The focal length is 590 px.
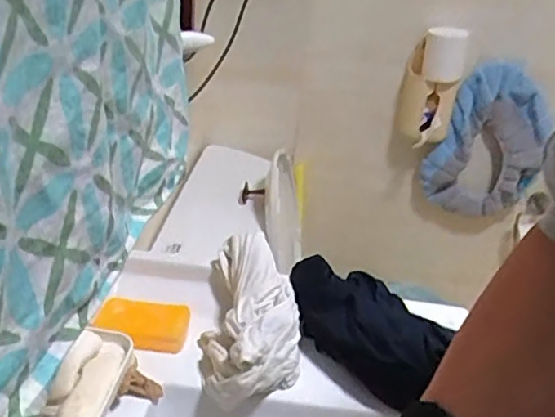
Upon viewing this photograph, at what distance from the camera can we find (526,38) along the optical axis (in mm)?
1345

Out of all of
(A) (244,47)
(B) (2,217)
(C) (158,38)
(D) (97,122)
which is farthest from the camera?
(A) (244,47)

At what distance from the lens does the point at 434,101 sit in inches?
54.31

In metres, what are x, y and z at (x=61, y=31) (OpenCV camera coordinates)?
(-0.080, -0.065, 0.216)

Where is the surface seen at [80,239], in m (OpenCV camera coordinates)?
(-0.083, 0.013, 0.247)

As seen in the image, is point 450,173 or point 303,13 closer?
point 303,13

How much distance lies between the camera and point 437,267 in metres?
1.707

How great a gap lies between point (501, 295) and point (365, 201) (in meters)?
1.191

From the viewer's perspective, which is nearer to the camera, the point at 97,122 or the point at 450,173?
the point at 97,122

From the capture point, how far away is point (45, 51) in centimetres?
20.8

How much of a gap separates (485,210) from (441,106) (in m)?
0.343

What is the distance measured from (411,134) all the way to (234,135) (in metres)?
0.419

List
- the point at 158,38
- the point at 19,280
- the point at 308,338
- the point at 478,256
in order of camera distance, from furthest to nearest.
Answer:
the point at 478,256, the point at 308,338, the point at 158,38, the point at 19,280

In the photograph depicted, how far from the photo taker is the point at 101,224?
0.264 metres

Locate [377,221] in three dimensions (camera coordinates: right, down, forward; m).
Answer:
(0.276, 0.037, 1.657)

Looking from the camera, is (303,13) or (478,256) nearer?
(303,13)

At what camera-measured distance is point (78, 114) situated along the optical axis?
23.5 cm

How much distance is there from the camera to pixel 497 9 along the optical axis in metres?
1.309

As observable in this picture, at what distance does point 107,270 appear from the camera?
281 millimetres

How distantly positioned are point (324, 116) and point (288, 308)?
89.5 cm

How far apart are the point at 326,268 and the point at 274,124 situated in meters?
0.748

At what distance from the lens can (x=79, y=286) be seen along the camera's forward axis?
9.96 inches

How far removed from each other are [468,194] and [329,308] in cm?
100.5
